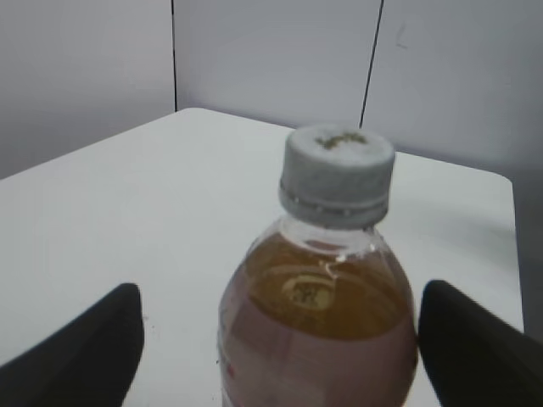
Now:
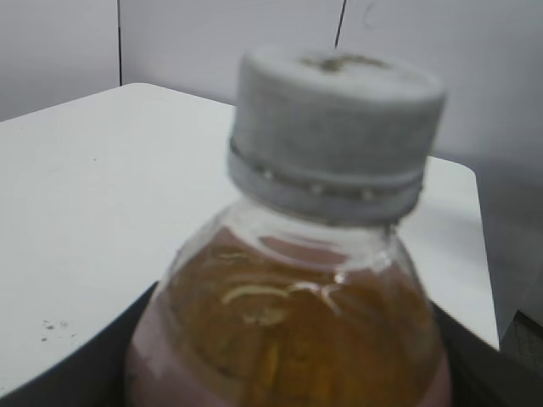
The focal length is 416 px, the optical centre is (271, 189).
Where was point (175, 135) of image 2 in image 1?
[225, 154]
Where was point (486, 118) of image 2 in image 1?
[519, 128]
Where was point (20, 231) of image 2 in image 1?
[105, 240]
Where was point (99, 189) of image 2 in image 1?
[165, 204]
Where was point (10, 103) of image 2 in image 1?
[84, 130]
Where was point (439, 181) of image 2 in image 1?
[474, 190]
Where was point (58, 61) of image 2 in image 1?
[123, 91]
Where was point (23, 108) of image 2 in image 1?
[94, 134]
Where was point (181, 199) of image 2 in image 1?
[234, 212]
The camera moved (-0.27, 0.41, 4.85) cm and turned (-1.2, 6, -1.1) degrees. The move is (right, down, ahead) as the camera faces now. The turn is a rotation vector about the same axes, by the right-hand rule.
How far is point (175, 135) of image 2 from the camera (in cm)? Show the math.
Same point in image 1: (225, 154)
Lens distortion: small
With the camera's turn undone = (225, 154) rotated by (1.2, -6, 1.1) degrees = (181, 143)
Shift in y = 143 - 135 = 8 px, too small to triangulate
Depth by eye ≈ 49.5 cm
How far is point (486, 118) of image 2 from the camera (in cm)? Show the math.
Same point in image 1: (519, 128)
Lens distortion: small
With the camera's turn undone = (519, 128) rotated by (1.2, -6, 1.1) degrees = (465, 127)
Shift in x = 465 - 486 = -21 px
Pixels from centre = 465 - 271 = 194 px
Depth = (focal length × move right - pixels from centre × move ahead) / shift = (416 × (-0.27) - 194 × 4.85) / (-21) = (-112.32 - 940.9) / (-21) = -1053.22 / (-21) = 50.2 cm
